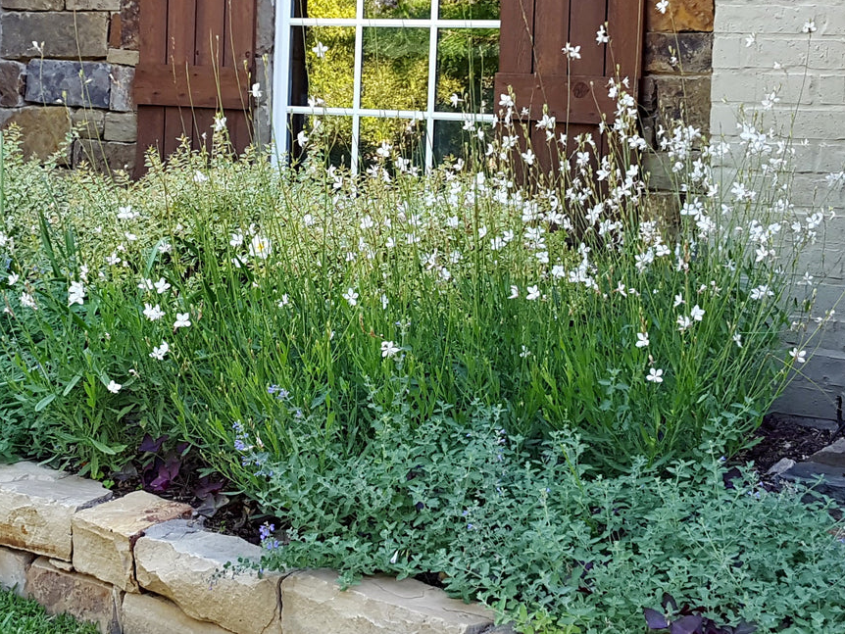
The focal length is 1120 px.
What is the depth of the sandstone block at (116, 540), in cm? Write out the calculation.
Endpoints: (72, 517), (189, 517)
Actual size ≈ 28.3 cm
Size in the image = 189 - 72 = 117 px
Depth = focal length * actual size / size in the image = 1120 * 28.3 / 117 = 270.9 cm
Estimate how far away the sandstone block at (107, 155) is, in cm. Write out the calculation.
Endpoints: (71, 153), (135, 159)
Actual size ≈ 32.9 cm
Size in the image = sqrt((135 - 71)^2 + (159 - 153)^2) = 64 px
Depth = focal length * actual size / size in the image = 1120 * 32.9 / 64 = 575.8 cm
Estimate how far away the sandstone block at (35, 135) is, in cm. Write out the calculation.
Endpoints: (0, 127), (70, 127)
Actual size ≈ 36.7 cm
Size in the image = 70 - 0 = 70 px
Depth = focal length * actual size / size in the image = 1120 * 36.7 / 70 = 587.2 cm
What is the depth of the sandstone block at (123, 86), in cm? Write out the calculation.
Endpoints: (122, 65), (121, 112)
Actual size ≈ 23.6 cm
Size in the image = sqrt((122 - 121)^2 + (112 - 65)^2) = 47 px
Depth = focal length * actual size / size in the image = 1120 * 23.6 / 47 = 562.4 cm
